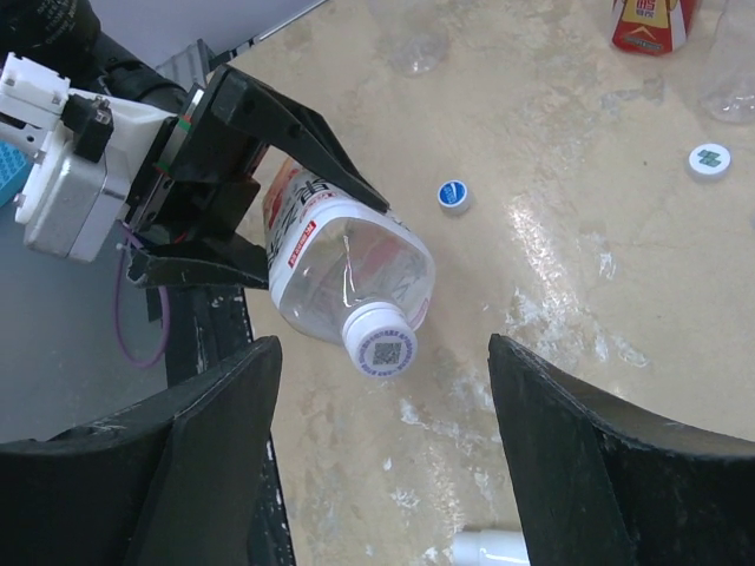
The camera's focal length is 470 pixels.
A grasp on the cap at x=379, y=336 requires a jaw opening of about three centimetres.
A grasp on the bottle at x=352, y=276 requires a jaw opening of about seven centimetres.
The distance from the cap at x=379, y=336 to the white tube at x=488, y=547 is twenty-three centimetres.
